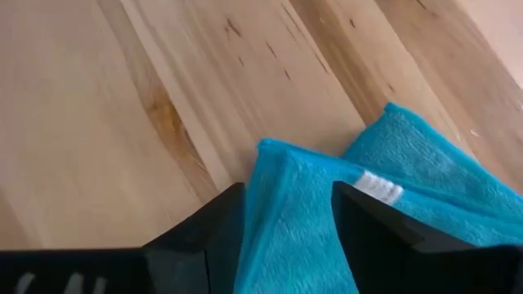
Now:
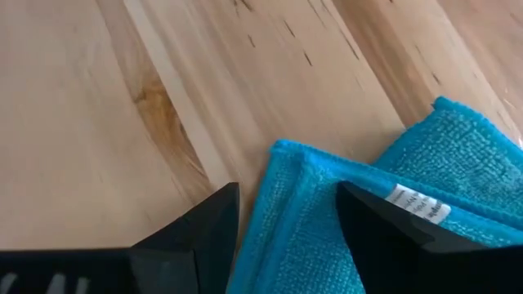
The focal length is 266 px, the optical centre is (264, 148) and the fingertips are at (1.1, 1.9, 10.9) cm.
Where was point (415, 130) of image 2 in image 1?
[371, 129]
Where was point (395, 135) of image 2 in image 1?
[357, 133]
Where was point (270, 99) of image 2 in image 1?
[257, 107]
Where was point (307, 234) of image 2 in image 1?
[289, 220]
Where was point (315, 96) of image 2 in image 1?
[293, 104]
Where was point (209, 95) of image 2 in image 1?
[208, 106]
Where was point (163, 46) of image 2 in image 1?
[169, 67]
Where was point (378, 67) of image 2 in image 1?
[344, 79]
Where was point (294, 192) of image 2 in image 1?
[278, 182]
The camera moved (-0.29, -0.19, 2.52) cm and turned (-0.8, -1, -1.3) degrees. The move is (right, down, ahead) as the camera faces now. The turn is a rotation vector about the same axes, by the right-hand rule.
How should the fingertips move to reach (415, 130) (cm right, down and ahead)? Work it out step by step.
Same point in image 1: (371, 129)
Lens distortion: small
Corrected for the turn = (371, 129) rotated by (0.8, 1, 1.3) degrees = (377, 128)
Parallax in x = 377 - 415 = -38 px
Pixels from centre = 377 - 264 = 113 px
Depth = (focal length * move right - pixels from centre * move ahead) / parallax = (266 * (-0.29) - 113 * 2.52) / (-38) = (-77.14 - 284.76) / (-38) = -361.9 / (-38) = 9.5 cm
Right of the camera = (x - centre x) * depth / focal length = (415 - 264) * 9.5 / 266 = 5.4 cm
Down from the camera = (y - centre y) * depth / focal length = (130 - 148) * 9.5 / 266 = -0.6 cm
Offset = (right, down, depth) - fingertips = (5.4, -0.6, 9.5) - (1.1, 1.9, 10.9) = (4.3, -2.5, -1.4) cm
Between the fingers? no
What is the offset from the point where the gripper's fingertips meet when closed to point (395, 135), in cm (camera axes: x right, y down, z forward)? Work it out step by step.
Same point in image 1: (357, 133)
Lens distortion: small
Corrected for the turn = (357, 133) rotated by (0.8, 1, 1.3) degrees = (363, 131)
Parallax in x = 363 - 395 = -32 px
Pixels from centre = 363 - 264 = 99 px
Depth = (focal length * move right - pixels from centre * move ahead) / parallax = (266 * (-0.29) - 99 * 2.52) / (-32) = (-77.14 - 249.48) / (-32) = -326.62 / (-32) = 10.2 cm
Right of the camera = (x - centre x) * depth / focal length = (395 - 264) * 10.2 / 266 = 5.0 cm
Down from the camera = (y - centre y) * depth / focal length = (135 - 148) * 10.2 / 266 = -0.5 cm
Offset = (right, down, depth) - fingertips = (5.0, -0.5, 10.2) - (1.1, 1.9, 10.9) = (3.9, -2.4, -0.7) cm
Between the fingers? no
